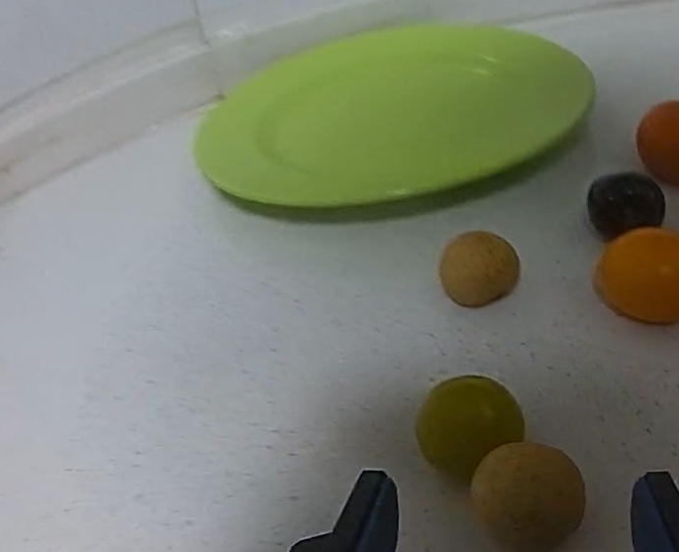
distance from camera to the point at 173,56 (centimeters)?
39.8 centimeters
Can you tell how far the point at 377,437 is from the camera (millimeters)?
178 millimeters
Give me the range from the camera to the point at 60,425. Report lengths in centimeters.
21.6 centimeters
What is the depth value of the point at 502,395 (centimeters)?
15.3 centimeters
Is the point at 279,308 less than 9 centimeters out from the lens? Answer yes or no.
no
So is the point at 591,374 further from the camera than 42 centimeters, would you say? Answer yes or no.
no
